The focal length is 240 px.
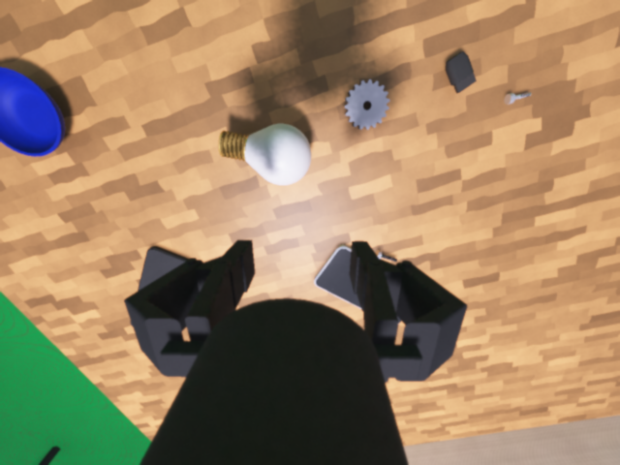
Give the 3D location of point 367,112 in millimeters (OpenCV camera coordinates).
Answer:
(58, -120, 241)

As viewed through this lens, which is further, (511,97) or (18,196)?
(18,196)

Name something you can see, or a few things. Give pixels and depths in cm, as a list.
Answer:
- plug (460, 72): 22.7 cm
- gear (374, 103): 23.8 cm
- bowl (28, 116): 25.4 cm
- bulb (270, 152): 21.5 cm
- bolt (385, 257): 31.3 cm

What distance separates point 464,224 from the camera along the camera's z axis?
302 millimetres

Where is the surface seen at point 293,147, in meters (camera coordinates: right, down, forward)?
(-0.015, -0.076, 0.217)

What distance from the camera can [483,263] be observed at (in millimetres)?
325

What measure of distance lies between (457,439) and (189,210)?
665mm

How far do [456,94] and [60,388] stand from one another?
287.4 centimetres

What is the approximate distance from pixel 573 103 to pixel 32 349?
273.0 centimetres

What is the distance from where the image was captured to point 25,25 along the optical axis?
0.742ft

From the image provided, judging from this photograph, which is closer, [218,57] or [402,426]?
[218,57]

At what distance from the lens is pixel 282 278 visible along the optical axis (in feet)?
1.110

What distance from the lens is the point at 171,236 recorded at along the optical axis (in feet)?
1.030

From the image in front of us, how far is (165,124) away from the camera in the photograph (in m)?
0.259

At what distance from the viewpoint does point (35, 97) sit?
0.247m

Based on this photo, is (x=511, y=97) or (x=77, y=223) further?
(x=77, y=223)

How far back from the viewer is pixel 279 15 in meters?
0.221

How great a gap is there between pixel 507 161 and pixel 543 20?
0.408 ft
